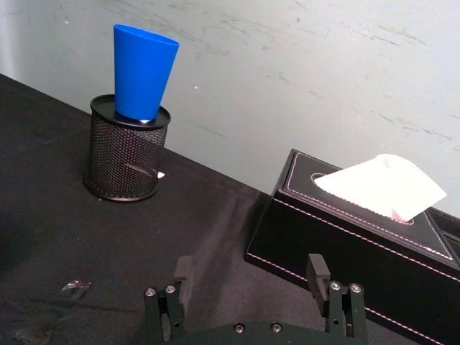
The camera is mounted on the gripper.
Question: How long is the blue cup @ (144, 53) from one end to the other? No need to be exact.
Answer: around 4 inches

